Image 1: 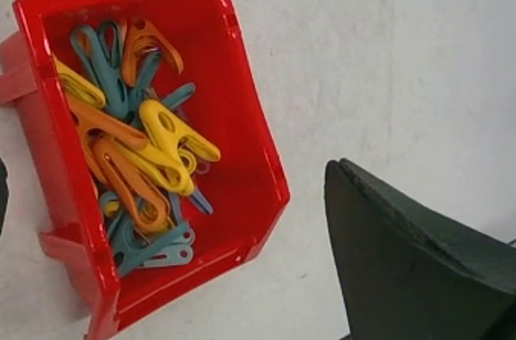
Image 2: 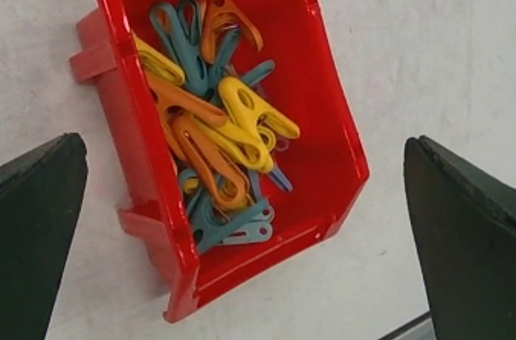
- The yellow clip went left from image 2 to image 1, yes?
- yes
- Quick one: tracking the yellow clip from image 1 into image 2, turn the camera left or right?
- right
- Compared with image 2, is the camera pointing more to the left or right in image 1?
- right
